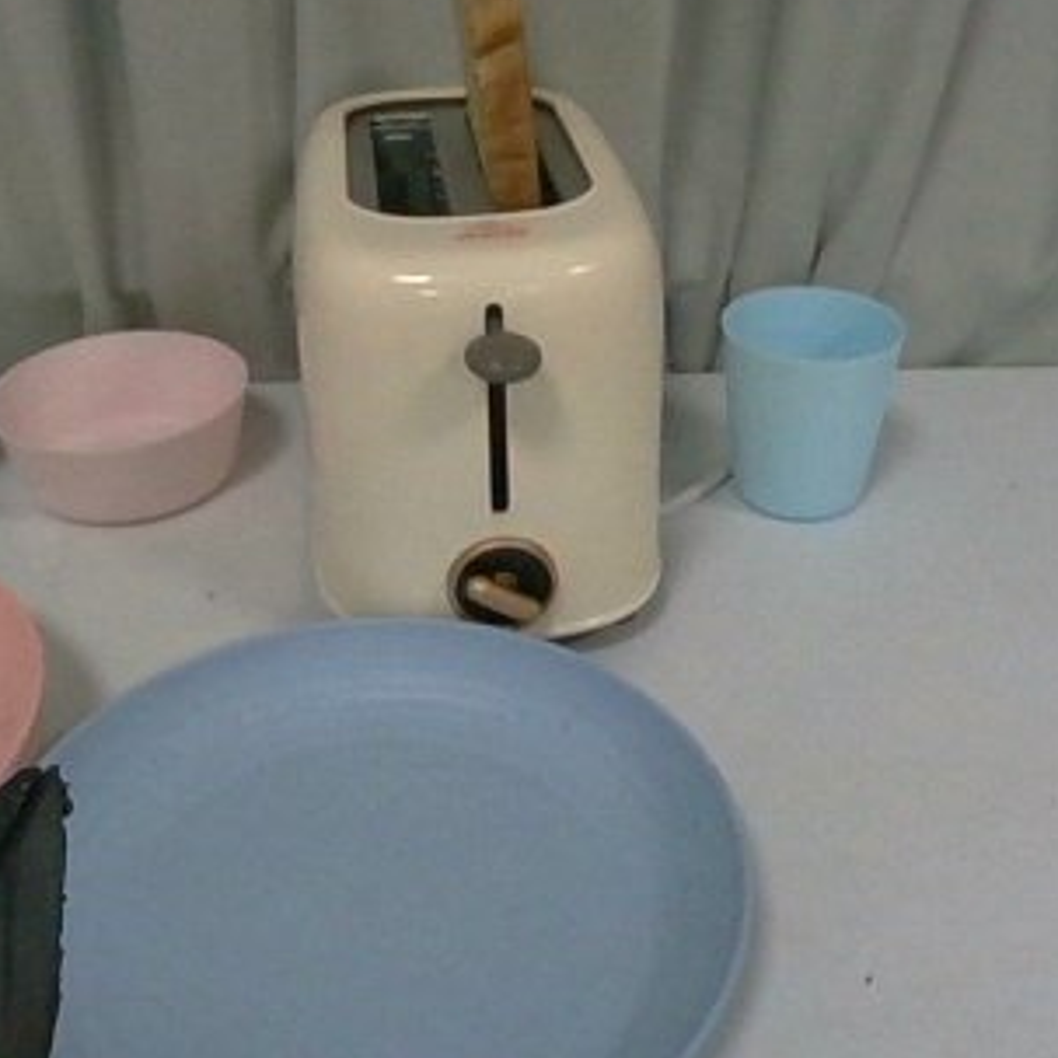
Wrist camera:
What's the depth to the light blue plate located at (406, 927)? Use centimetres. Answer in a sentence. The light blue plate located at (406, 927) sits 41.0 cm from the camera.
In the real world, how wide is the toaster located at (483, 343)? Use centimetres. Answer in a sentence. The toaster located at (483, 343) has a width of 12.6 cm.
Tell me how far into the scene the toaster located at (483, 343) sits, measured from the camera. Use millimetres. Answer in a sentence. The distance from the camera to the toaster located at (483, 343) is 446 mm.
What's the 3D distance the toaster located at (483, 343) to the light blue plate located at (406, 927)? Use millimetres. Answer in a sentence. In the real scene, the toaster located at (483, 343) and the light blue plate located at (406, 927) are separated by 180 mm, point to point.
